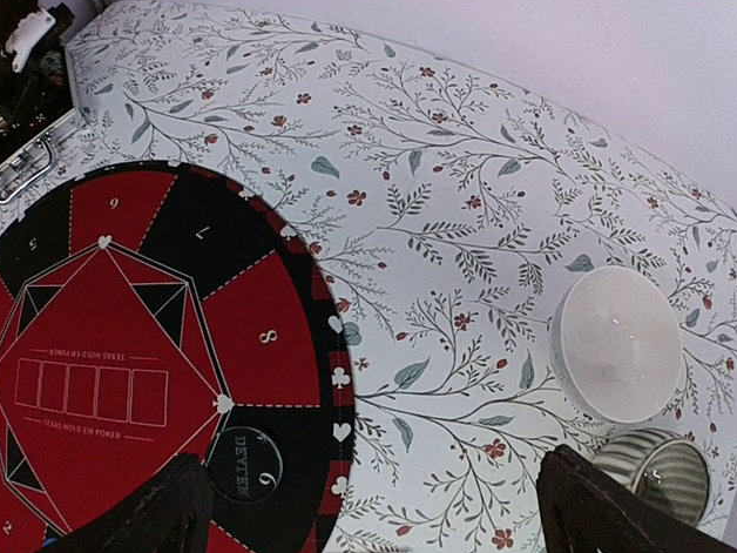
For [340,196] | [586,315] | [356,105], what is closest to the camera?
[586,315]

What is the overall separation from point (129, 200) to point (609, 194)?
49.8cm

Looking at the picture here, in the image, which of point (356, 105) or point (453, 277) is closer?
point (453, 277)

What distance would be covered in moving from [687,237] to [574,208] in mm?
158

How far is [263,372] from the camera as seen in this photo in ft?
0.969

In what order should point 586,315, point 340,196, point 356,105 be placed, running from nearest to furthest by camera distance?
point 586,315
point 340,196
point 356,105

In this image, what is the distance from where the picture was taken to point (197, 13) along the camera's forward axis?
1.547 feet

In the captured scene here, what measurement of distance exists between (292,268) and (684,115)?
1.471 ft

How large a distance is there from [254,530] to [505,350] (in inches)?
9.55

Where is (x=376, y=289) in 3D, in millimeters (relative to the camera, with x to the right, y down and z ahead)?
(6, 10, 324)

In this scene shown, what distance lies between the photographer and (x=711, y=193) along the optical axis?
37.6 centimetres

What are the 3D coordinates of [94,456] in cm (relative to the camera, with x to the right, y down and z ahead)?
(-23.4, 15.4, 26.2)

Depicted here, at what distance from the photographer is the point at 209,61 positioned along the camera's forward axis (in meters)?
0.426

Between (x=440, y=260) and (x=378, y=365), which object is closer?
(x=378, y=365)

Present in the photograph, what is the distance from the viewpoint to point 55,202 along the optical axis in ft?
1.146

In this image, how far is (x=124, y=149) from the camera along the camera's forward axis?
37.6cm

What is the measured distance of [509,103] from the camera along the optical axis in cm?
40.5

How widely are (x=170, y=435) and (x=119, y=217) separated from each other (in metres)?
0.216

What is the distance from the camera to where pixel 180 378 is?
0.291m

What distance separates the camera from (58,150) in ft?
1.243

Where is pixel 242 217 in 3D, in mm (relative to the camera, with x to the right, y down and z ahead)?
(-113, -52, 343)

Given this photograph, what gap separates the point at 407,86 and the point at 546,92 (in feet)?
0.544

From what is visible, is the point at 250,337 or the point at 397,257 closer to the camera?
the point at 250,337
